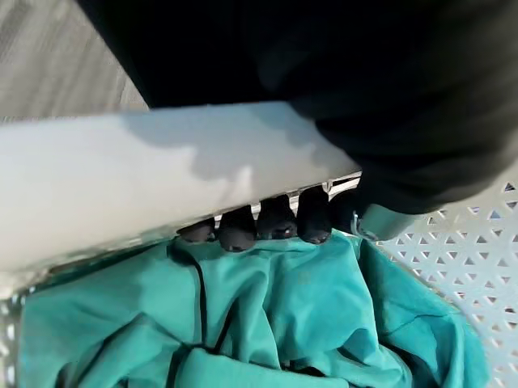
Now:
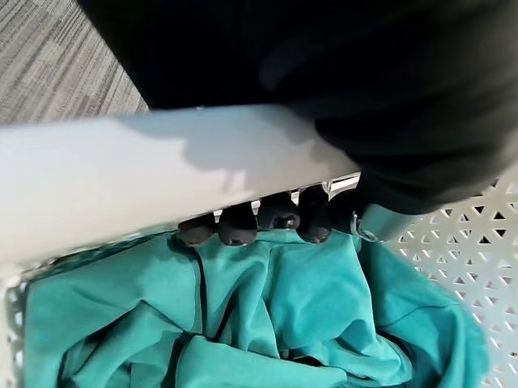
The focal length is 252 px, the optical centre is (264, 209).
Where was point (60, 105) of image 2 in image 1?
hidden
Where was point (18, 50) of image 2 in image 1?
hidden
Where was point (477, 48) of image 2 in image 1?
on the gripper
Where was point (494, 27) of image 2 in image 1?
on the gripper
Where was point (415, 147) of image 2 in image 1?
on the gripper
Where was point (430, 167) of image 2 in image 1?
on the gripper
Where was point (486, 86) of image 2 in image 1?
on the gripper
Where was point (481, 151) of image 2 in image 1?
on the gripper
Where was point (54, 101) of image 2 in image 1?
hidden
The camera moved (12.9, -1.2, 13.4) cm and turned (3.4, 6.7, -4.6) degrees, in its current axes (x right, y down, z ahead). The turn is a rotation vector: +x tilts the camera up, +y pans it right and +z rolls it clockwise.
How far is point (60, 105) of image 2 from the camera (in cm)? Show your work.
Same point in image 1: hidden, so can't triangulate
Depth by eye ≈ 62.5 cm
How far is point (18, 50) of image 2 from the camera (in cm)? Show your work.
Same point in image 1: hidden, so can't triangulate
Depth by eye ≈ 57.5 cm
